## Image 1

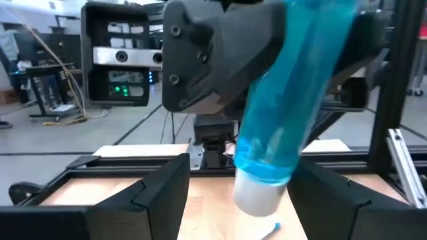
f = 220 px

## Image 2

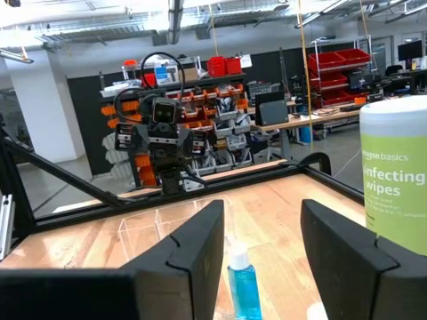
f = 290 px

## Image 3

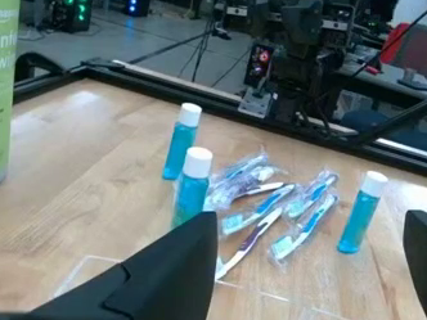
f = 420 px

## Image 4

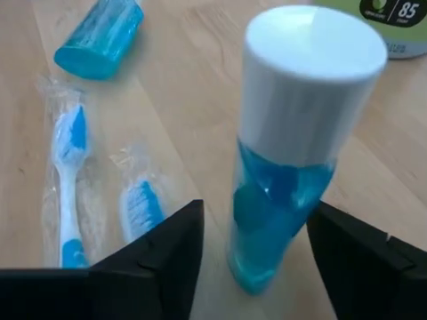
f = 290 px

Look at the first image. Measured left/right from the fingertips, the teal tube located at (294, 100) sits 0.6 inches right.
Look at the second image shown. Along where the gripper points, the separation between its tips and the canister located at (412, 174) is 7.1 inches.
